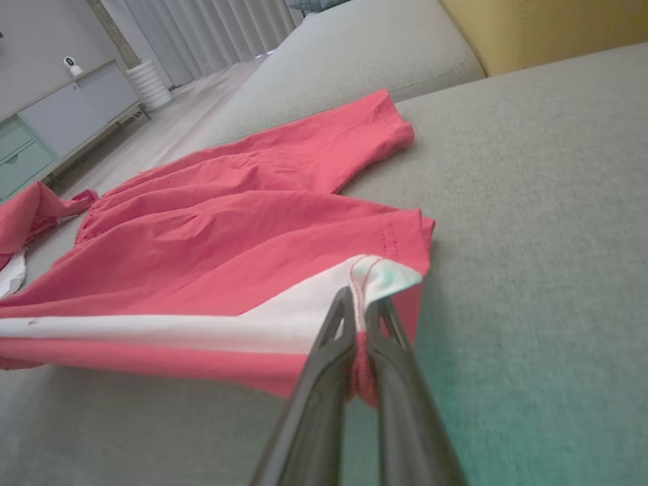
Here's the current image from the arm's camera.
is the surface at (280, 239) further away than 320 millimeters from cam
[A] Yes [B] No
B
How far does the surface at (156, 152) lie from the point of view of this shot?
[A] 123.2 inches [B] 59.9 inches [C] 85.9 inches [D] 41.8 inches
C
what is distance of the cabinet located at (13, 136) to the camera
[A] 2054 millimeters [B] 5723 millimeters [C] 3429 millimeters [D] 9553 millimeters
A
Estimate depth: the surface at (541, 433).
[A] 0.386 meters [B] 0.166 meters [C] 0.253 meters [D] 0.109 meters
D
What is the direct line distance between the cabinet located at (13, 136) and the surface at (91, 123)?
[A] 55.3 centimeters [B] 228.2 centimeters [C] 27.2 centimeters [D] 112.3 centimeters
A
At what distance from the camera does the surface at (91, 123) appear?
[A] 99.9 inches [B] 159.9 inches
A
